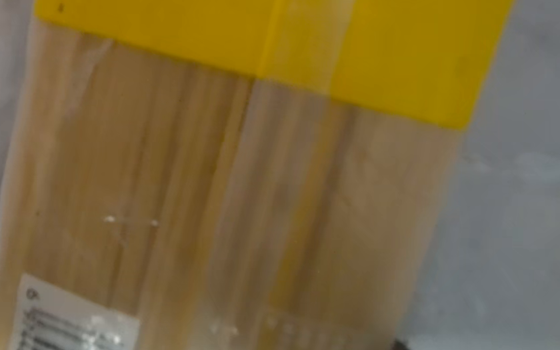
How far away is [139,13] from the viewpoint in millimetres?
68

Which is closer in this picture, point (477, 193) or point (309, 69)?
point (309, 69)

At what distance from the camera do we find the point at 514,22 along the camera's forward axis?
0.104 m

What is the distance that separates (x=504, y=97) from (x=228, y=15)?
63mm

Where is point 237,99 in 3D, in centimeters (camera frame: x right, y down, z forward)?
(-0.7, -1.1, 7.3)

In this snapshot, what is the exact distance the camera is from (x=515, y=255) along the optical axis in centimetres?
11.8

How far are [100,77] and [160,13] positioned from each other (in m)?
0.014

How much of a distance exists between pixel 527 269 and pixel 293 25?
7.6 centimetres

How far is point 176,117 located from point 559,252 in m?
0.086

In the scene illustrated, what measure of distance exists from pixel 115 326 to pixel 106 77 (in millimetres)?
41

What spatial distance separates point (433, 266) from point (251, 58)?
66 mm

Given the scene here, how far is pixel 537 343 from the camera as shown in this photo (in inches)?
4.90

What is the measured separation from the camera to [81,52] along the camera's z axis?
68mm

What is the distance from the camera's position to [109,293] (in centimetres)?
7.9

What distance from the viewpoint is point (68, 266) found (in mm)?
77

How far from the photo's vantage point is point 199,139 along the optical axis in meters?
0.074

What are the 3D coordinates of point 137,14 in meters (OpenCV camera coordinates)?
(-0.022, -0.024, 0.068)

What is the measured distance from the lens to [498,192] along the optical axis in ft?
0.373

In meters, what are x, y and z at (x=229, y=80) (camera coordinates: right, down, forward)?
(-0.008, -0.014, 0.072)
